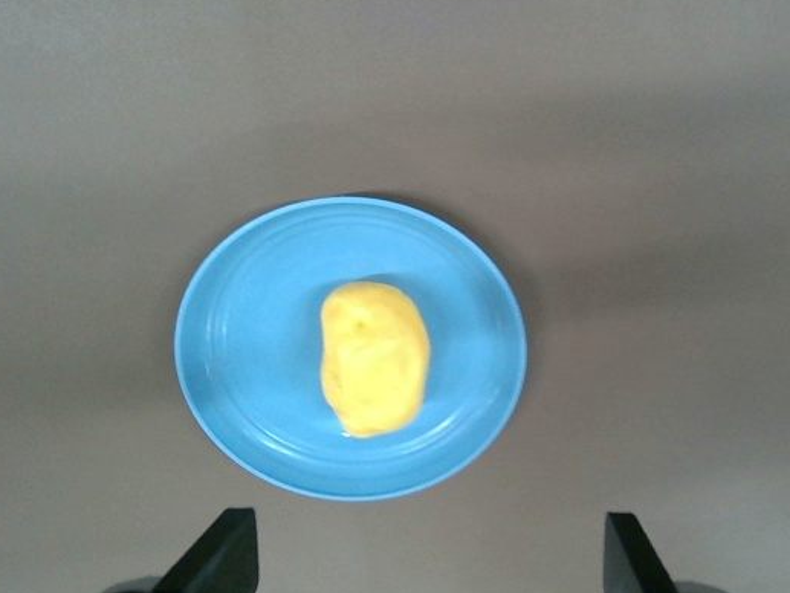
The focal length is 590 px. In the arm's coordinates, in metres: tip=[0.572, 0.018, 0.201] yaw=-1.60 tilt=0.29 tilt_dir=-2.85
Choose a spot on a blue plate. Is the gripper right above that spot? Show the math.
Blue plate: pixel (249, 333)
Going straight down, the gripper lands at: (421, 282)
Gap right in the image ~ -0.102 m
Gap up in the image ~ -0.027 m
Image right, in the arm's axes = (cos(yaw), sin(yaw)) = (cos(-1.60), sin(-1.60)) = (-0.029, -1.000)
Image up, in the arm's axes = (-sin(yaw), cos(yaw)) = (1.000, -0.029)
Move = gap right * image right + gap up * image up = -0.102 * (-0.029, -1.000) + (-0.027) * (1.000, -0.029) = (-0.024, 0.103) m
New position = tip + move = (0.572, 0.018) + (-0.024, 0.103) = (0.548, 0.121) m
Length of the move = sqrt((-0.024)**2 + 0.103**2) = 0.106 m
Lined up (within 0.02 m)? 0.106 >= 0.02, so no
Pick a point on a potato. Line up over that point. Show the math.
Potato: pixel (375, 333)
Going straight down, the gripper lands at: (421, 282)
Gap right in the image ~ -0.026 m
Gap up in the image ~ -0.013 m
Image right, in the arm's axes = (cos(yaw), sin(yaw)) = (cos(-1.60), sin(-1.60)) = (-0.029, -1.000)
Image up, in the arm's axes = (-sin(yaw), cos(yaw)) = (1.000, -0.029)
Move = gap right * image right + gap up * image up = -0.026 * (-0.029, -1.000) + (-0.013) * (1.000, -0.029) = (-0.012, 0.026) m
New position = tip + move = (0.572, 0.018) + (-0.012, 0.026) = (0.560, 0.044) m
Length of the move = sqrt((-0.012)**2 + 0.026**2) = 0.029 m
Lined up before moving (within 0.02 m)? 0.029 >= 0.02, so no
